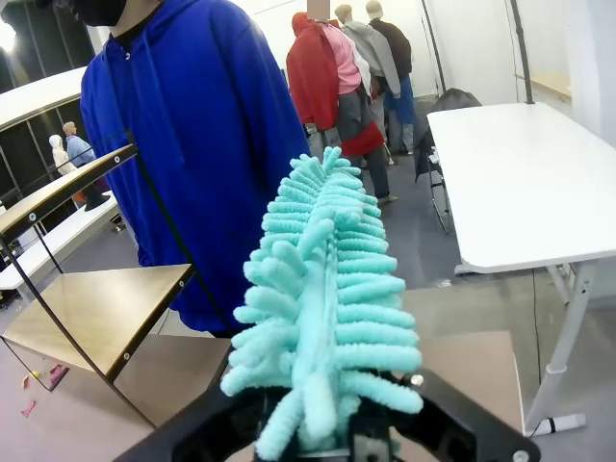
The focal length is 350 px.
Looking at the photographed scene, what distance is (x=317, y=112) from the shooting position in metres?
1.980

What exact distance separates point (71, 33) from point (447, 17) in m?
5.949

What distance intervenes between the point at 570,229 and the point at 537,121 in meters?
0.723

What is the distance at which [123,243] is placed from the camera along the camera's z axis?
3401mm

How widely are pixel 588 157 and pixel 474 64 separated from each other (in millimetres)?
2684

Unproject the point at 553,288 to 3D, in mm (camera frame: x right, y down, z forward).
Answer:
(1133, 229, 1309)

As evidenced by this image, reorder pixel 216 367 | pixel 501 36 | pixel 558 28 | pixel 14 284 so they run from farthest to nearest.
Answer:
pixel 501 36, pixel 558 28, pixel 14 284, pixel 216 367

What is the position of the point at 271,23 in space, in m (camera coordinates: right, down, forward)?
(-0.482, -2.818, 3.917)

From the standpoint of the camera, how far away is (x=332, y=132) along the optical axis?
2130 mm

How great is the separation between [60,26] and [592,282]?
709.7 centimetres

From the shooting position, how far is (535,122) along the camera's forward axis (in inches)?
39.47

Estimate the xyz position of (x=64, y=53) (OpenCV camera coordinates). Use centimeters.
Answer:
(-425.9, -322.6, 431.0)

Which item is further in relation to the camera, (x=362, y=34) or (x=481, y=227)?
(x=362, y=34)

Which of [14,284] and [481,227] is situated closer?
[481,227]

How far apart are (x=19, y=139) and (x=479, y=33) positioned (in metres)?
6.767

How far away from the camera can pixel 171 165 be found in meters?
0.572

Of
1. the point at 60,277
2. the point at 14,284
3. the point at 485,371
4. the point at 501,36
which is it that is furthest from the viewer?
the point at 501,36

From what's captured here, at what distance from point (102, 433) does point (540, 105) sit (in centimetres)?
174.4

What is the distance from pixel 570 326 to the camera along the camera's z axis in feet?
1.974

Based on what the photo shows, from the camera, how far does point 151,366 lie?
0.534m

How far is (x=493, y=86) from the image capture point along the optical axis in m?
2.812

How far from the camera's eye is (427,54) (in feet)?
11.720
